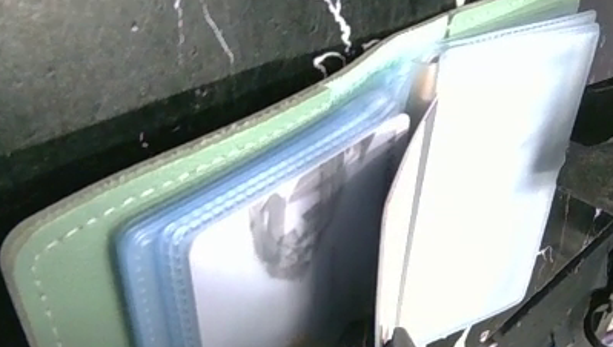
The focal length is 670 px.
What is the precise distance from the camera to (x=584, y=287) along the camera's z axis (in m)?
0.349

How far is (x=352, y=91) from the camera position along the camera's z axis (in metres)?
0.129

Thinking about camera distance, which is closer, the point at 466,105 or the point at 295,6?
the point at 295,6

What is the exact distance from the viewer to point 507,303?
20.8 centimetres

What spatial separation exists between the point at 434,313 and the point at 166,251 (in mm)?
103

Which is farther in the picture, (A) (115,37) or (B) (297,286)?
(B) (297,286)

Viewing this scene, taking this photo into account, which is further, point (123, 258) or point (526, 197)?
point (526, 197)

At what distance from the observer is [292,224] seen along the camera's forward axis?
122mm

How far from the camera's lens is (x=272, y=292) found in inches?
4.87

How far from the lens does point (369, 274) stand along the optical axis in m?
0.148

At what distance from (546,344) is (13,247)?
12.42 inches

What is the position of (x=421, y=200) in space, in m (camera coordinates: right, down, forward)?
(0.028, 0.007, 0.160)

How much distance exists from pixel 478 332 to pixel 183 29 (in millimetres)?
188

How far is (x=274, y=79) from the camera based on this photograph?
0.390 feet

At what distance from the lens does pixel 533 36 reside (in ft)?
0.520

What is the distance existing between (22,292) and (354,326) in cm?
6.4

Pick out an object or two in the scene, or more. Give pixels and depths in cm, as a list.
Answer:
- white card [469, 183]: 17.0 cm

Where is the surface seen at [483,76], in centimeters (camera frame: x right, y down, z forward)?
(4.2, -2.3, 15.5)
